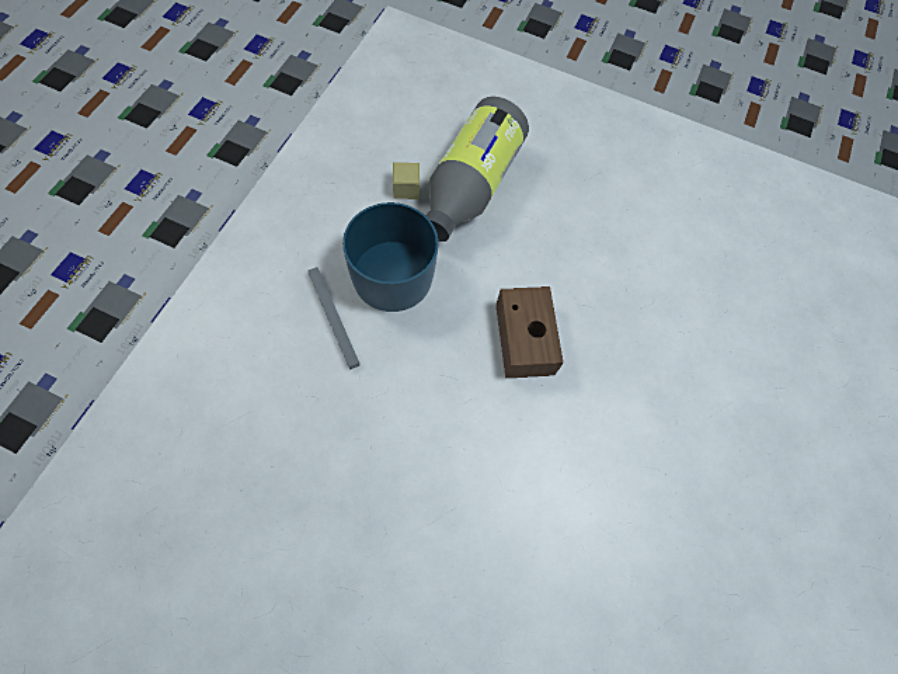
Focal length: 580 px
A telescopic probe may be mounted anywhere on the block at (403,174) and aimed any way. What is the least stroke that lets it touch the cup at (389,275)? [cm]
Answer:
~5 centimetres
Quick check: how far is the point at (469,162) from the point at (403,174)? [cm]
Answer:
~7 centimetres
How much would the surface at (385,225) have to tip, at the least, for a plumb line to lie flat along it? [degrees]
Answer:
~3°
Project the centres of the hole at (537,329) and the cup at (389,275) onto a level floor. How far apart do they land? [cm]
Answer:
~15 centimetres
